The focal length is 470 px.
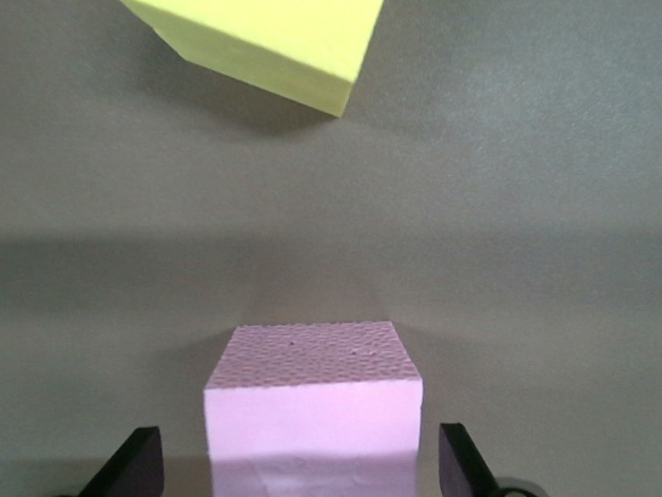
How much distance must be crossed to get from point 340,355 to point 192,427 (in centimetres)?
8.3

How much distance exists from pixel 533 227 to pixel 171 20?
0.142 m

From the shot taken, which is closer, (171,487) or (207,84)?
(207,84)

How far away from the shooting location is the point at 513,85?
0.567 feet

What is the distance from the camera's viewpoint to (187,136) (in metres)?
0.172

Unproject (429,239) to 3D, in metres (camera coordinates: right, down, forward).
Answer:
(0.037, -0.003, 0.179)

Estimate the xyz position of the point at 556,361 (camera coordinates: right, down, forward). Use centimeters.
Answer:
(9.1, 4.6, 18.8)

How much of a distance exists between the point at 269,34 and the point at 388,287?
103 millimetres

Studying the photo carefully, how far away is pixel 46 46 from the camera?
167 mm

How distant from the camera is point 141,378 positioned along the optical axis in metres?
0.184

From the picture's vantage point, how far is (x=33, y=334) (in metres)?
0.181

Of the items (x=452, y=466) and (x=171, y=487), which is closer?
(x=452, y=466)

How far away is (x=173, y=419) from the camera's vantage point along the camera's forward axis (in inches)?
7.35

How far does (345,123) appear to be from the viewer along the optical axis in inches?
6.79

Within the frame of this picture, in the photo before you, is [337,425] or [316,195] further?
[316,195]

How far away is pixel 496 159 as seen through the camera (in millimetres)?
176

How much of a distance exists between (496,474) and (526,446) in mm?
17

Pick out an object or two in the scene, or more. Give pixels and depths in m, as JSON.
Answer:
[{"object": "pale pink block", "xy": [313, 435], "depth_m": 0.123}]
